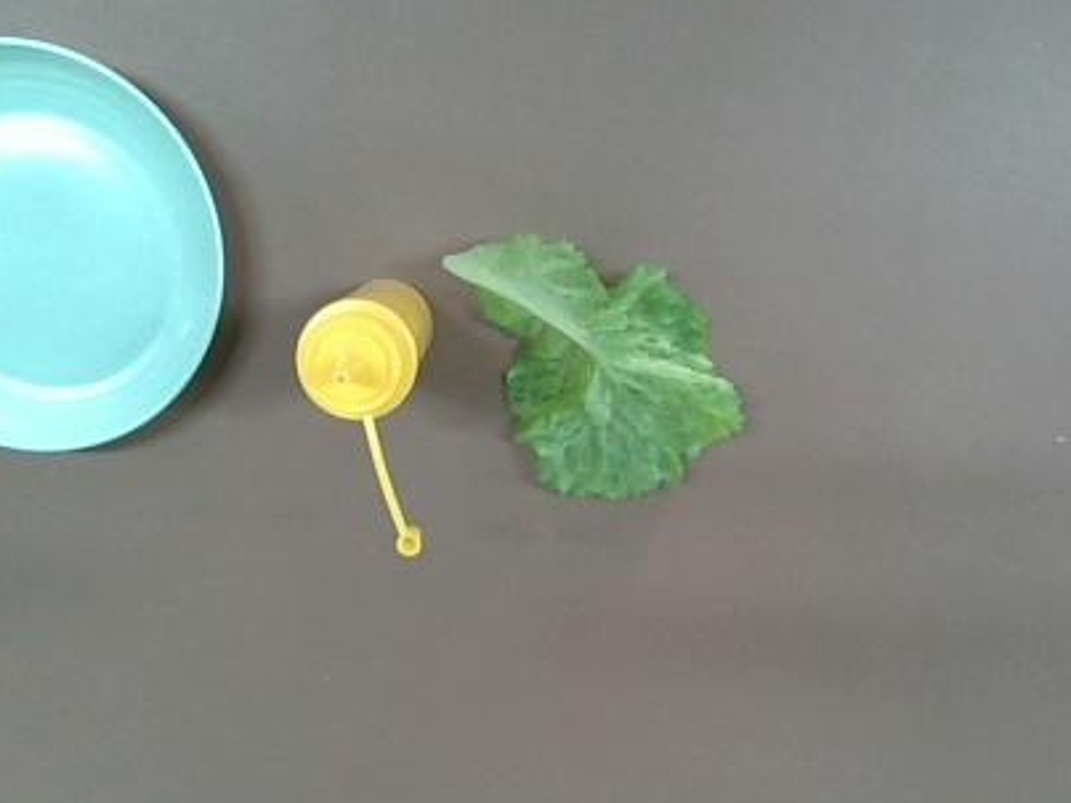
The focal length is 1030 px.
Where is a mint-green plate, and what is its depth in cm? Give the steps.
Position in the image: (14, 216)
Opposite edges: (21, 41), (21, 448)
Span in pixels = 448 − 41 = 407 px
Real span ≈ 19.9 cm
Distance = focal length × real span ÷ span in pixels = 1030 × 19.9 ÷ 407 = 50.4 cm
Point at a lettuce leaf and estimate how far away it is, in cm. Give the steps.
Position in the image: (617, 394)
Opposite edges: (555, 244), (658, 489)
Span in pixels = √((658 − 555)² + (489 − 244)²) = 266 px
Real span ≈ 14.0 cm
Distance = focal length × real span ÷ span in pixels = 1030 × 14.0 ÷ 266 = 54.2 cm
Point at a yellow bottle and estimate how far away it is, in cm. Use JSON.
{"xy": [362, 344], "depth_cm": 39.0}
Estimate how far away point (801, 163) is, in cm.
51.4
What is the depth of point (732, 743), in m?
0.604
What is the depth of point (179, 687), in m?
0.597
